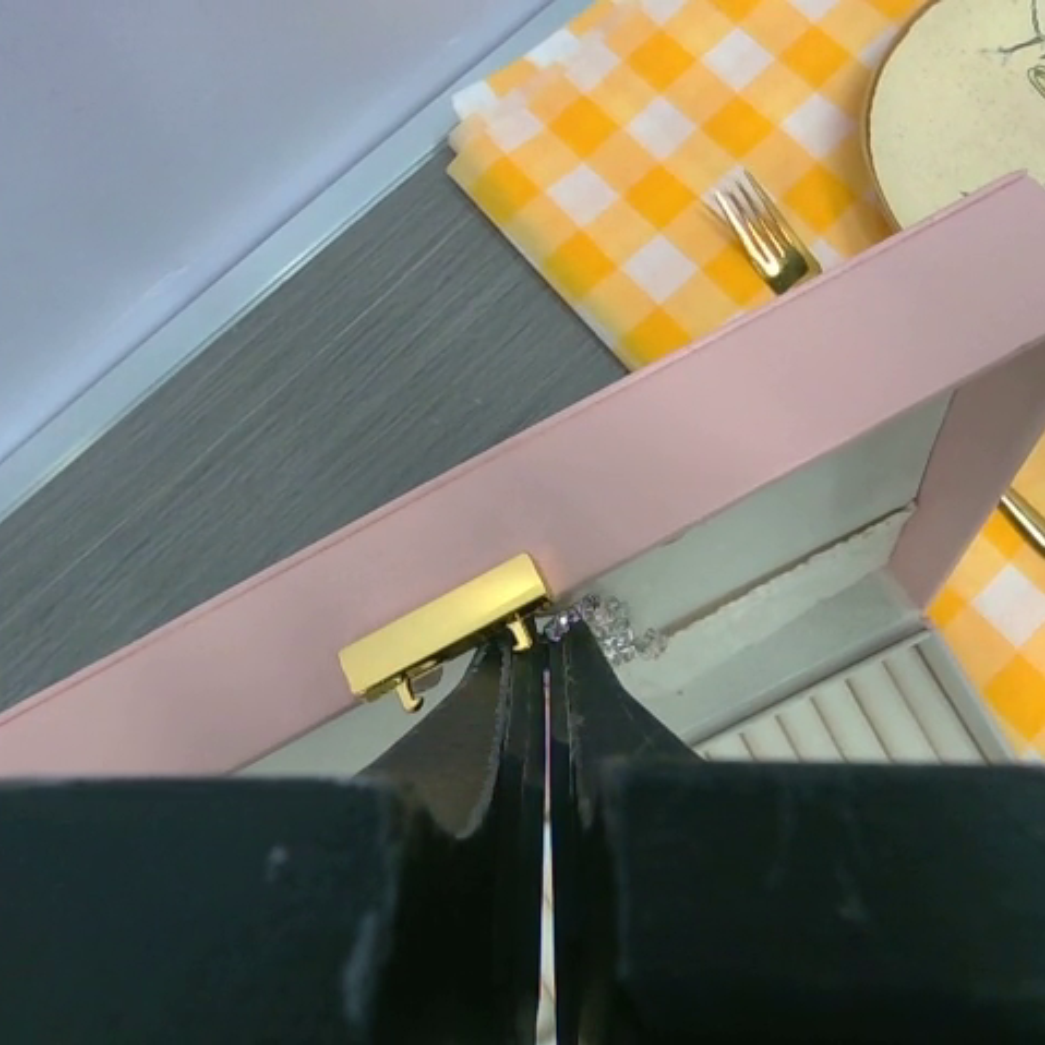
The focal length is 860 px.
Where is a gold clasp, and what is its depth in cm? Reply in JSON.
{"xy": [393, 655], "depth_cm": 12.2}
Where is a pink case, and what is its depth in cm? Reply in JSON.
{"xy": [989, 304], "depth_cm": 12.8}
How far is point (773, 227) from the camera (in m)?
0.383
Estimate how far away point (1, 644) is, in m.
0.393
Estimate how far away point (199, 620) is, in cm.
13.4
